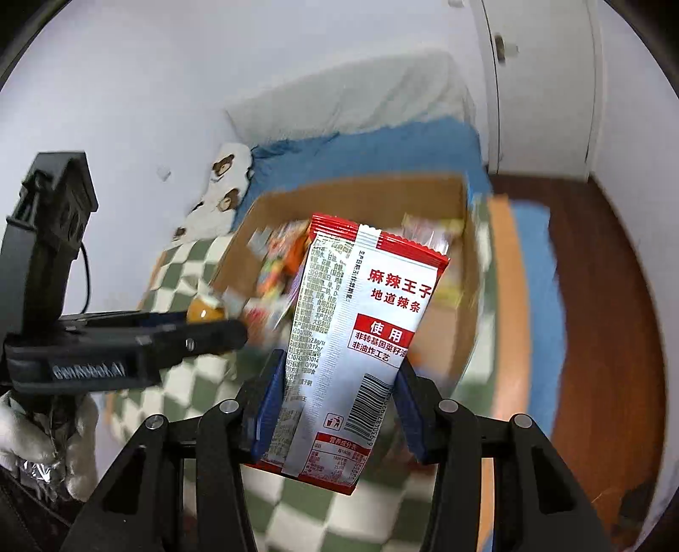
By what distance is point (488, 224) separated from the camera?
0.333 m

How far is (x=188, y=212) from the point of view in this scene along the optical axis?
128.4 cm

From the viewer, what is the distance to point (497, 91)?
99.2 cm

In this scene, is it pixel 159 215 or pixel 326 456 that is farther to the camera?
pixel 159 215

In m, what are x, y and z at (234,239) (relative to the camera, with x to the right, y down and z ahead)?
(-0.164, -0.079, 0.384)

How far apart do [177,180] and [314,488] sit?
1.546 m

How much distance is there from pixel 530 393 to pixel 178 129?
1.796 m

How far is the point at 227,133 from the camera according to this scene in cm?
147.2

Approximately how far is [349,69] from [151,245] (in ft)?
4.776

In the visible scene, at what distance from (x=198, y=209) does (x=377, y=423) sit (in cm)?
151.0

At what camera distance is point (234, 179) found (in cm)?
131.5

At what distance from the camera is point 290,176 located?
4.304 feet

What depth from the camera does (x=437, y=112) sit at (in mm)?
1185

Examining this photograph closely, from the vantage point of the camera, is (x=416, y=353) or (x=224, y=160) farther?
(x=224, y=160)

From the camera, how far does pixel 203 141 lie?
1298 mm

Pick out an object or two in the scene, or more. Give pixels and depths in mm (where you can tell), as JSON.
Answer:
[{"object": "red-and-white spicy strip packet", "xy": [361, 331], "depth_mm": 106}, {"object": "box", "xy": [449, 271]}]

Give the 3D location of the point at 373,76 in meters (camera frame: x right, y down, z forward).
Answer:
(0.199, -1.210, 1.109)

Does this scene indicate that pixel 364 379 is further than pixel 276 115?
No
